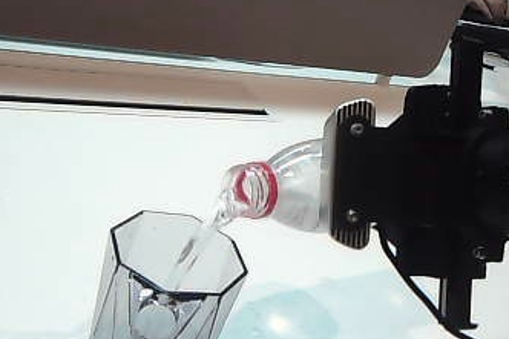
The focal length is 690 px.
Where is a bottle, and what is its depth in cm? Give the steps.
Pixel: (284, 187)
Opposite edges: (223, 185), (327, 185)
Size in pixels = 327 - 223 = 104 px
True size: about 6.3 cm
Distance = focal length * true size / size in pixels = 690 * 6.3 / 104 = 41.8 cm
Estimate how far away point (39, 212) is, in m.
0.576
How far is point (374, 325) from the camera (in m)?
0.569
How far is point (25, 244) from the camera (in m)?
0.534
